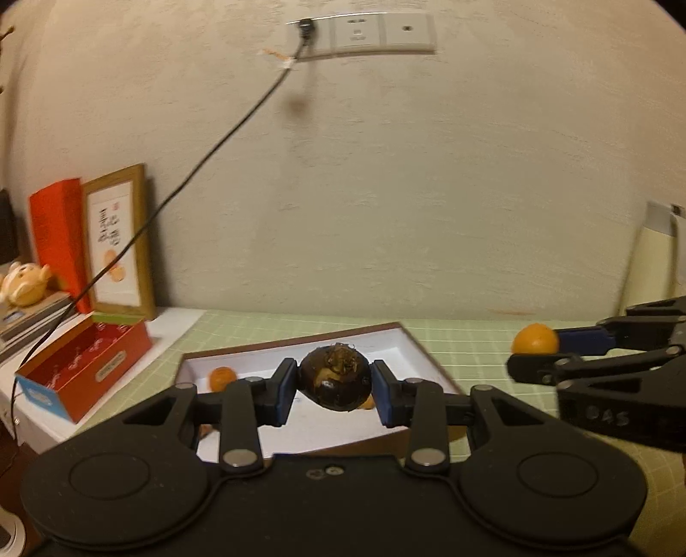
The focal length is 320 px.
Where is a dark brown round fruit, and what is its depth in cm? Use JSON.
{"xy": [334, 375], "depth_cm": 13.9}
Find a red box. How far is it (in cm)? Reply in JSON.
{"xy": [77, 356], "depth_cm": 47.2}
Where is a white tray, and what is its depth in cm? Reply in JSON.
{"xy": [313, 428], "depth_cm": 34.4}
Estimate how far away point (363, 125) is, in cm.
49.7
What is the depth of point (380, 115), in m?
0.485
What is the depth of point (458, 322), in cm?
55.7
